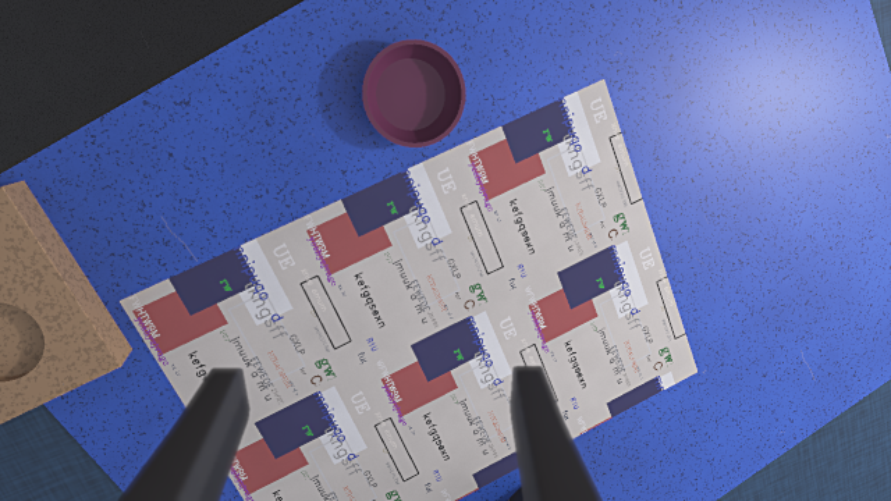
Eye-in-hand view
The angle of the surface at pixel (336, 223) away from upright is 90°.
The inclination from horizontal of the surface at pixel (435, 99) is 0°.
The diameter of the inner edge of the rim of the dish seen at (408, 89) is 51 mm.
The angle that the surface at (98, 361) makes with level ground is 0°.
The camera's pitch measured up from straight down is 19°.
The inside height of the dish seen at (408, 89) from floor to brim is 12 mm.
